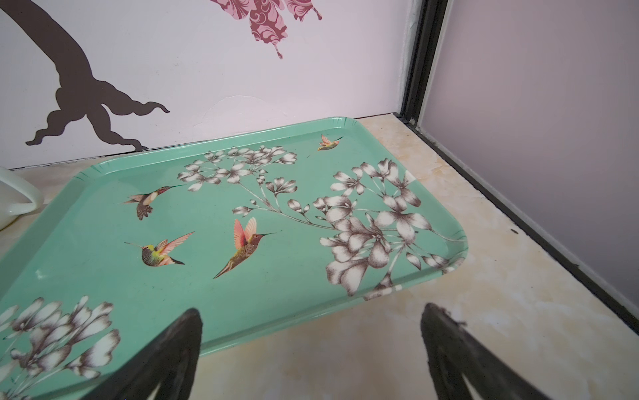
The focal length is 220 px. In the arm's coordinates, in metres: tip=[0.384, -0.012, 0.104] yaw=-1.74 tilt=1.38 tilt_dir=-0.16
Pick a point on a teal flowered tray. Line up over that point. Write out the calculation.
Teal flowered tray: at (291, 225)
Going straight down, the gripper lands at: (318, 385)
Offset right in the picture: about -0.024 m
Offset up in the picture: about 0.131 m
Picture right, in the arm's axes = (cos(yaw), sin(yaw)) = (cos(-1.74), sin(-1.74)) = (-0.168, -0.986)
Picture up, in the arm's axes = (-sin(yaw), cos(yaw)) = (0.986, -0.168)
Move = offset right * picture right + offset up * picture up = -0.024 * (-0.168, -0.986) + 0.131 * (0.986, -0.168) = (0.133, 0.002) m
Target = tip + move = (0.384, -0.012) + (0.133, 0.002) = (0.517, -0.010) m
Distance to move = sqrt(0.133^2 + 0.002^2) = 0.133 m
Lined up to begin with (within 0.02 m)? 0.133 >= 0.02, so no
